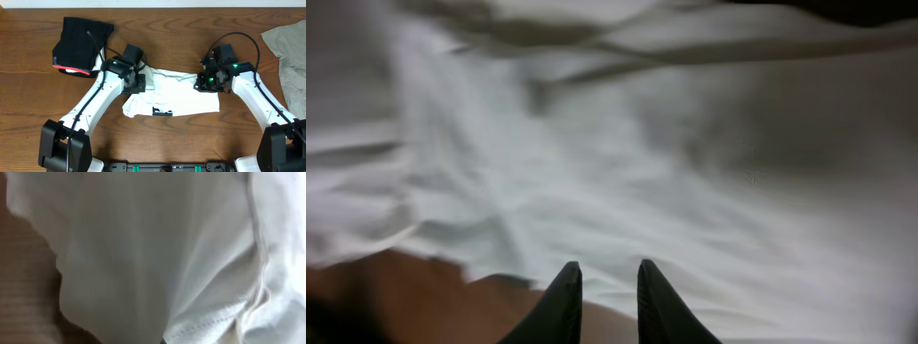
[INFO] which nearer pixel (244, 250) vs pixel (117, 183): pixel (117, 183)
[INFO] measured distance pixel (117, 183) to the white fabric @ (146, 225): 0.030 m
[INFO] range to the white fabric @ (146, 225): 0.167 m
[INFO] pixel (221, 285) camera depth: 0.185 m
[INFO] pixel (217, 323) depth value: 0.188 m
[INFO] pixel (205, 281) camera range: 0.182 m
[INFO] pixel (174, 218) observed depth: 0.173 m
[INFO] depth of pixel (176, 192): 0.170 m
